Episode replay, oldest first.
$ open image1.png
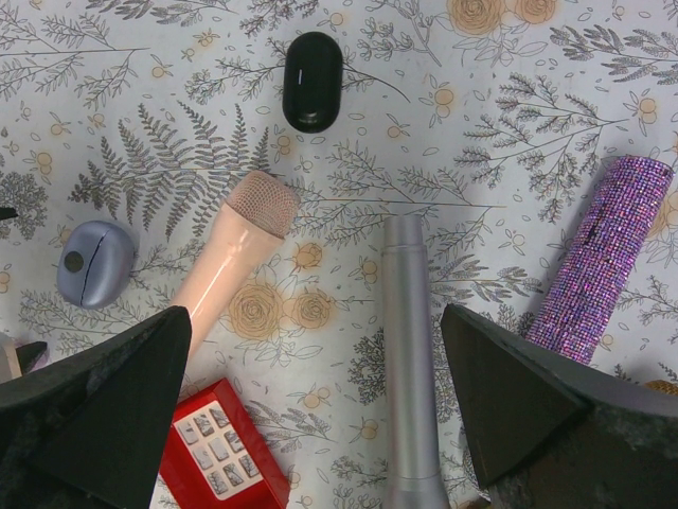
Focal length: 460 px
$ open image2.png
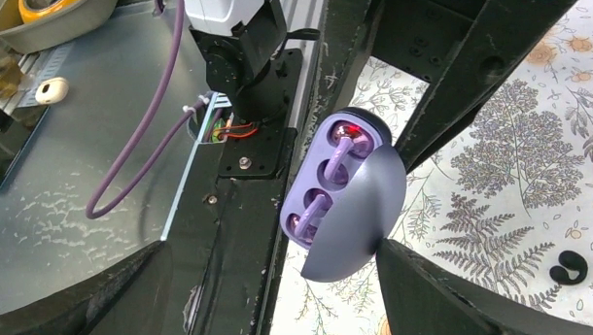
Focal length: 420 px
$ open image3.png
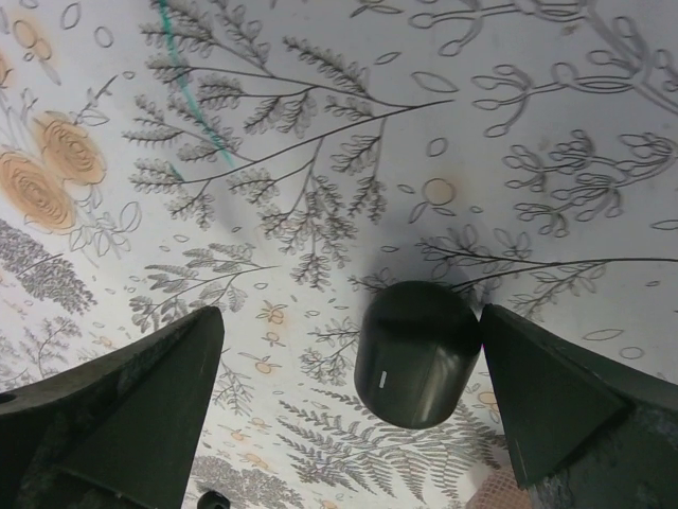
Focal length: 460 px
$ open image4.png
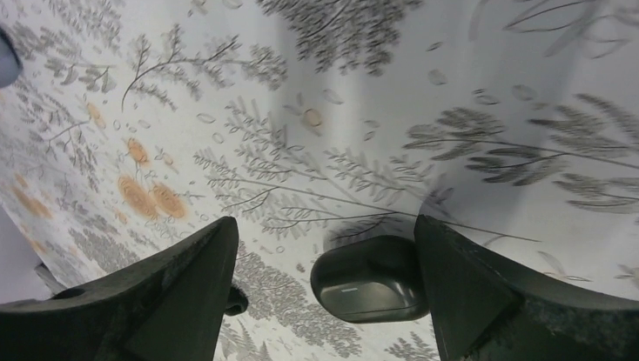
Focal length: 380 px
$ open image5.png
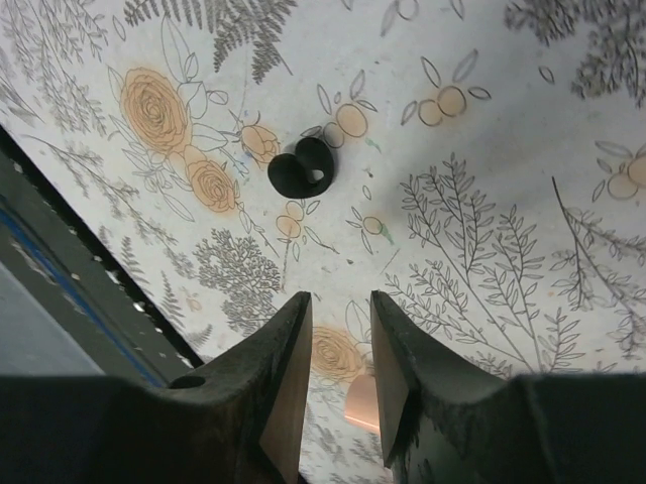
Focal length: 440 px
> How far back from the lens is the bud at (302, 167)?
0.170 m
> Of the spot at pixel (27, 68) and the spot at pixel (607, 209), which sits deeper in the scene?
The spot at pixel (27, 68)
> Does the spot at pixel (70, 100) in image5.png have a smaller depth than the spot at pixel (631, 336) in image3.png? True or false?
False
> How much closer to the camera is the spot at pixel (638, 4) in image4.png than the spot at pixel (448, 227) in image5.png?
0.081 m
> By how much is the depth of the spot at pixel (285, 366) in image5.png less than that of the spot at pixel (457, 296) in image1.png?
0.245 m
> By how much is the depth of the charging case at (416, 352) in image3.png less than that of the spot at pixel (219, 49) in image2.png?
0.262 m
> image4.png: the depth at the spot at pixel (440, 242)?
0.116 m
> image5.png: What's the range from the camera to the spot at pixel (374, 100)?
0.151 m
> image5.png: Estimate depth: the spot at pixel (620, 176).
0.127 m
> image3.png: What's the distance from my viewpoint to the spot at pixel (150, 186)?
0.173 m
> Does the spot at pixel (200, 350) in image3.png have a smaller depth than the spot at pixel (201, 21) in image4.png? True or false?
True
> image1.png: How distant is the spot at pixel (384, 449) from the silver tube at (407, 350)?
0.090 m
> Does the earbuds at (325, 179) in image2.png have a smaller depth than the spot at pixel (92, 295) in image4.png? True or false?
False
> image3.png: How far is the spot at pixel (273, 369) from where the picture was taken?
0.222 m
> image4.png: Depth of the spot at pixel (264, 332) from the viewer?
0.301 m
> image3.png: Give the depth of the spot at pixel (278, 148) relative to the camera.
0.142 m
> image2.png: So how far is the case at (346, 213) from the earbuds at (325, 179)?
0.027 m
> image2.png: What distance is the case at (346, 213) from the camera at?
0.142 m
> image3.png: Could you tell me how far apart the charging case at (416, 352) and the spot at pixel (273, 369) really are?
0.102 m
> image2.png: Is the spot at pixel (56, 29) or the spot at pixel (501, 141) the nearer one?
The spot at pixel (501, 141)
